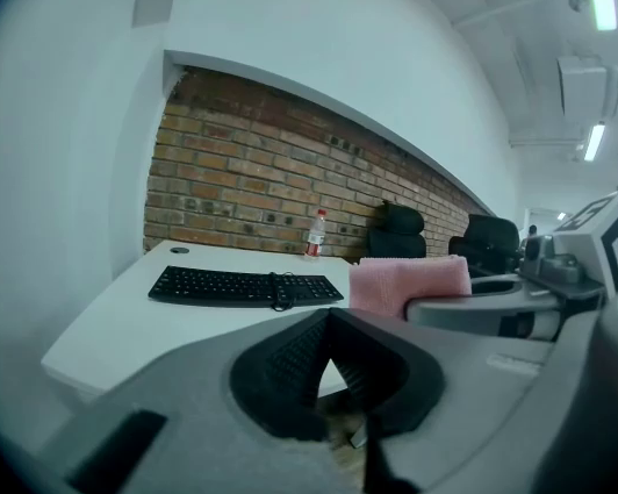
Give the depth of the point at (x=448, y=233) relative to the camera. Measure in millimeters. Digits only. 1320
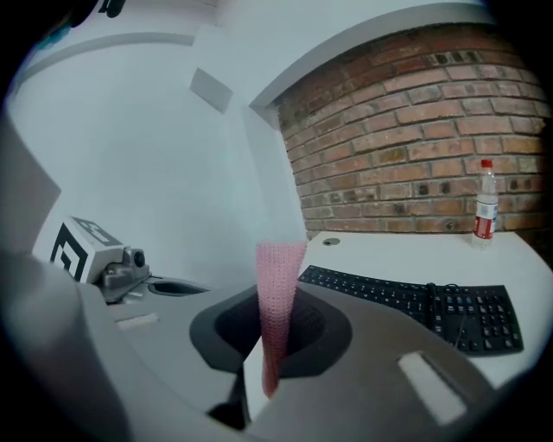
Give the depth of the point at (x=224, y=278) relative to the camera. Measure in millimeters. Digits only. 514
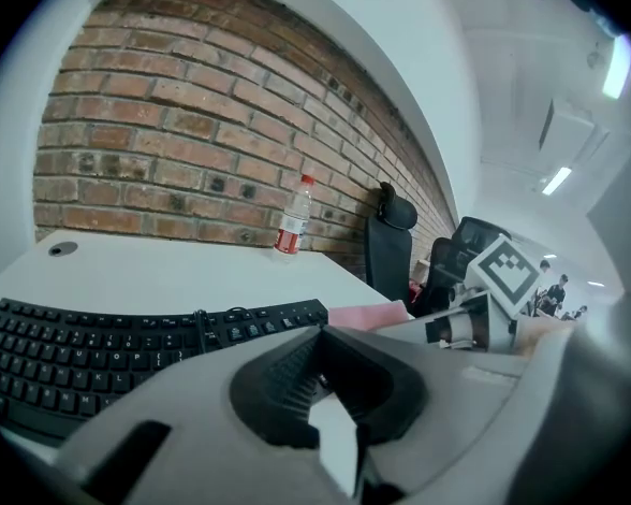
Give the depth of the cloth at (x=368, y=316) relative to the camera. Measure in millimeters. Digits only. 178
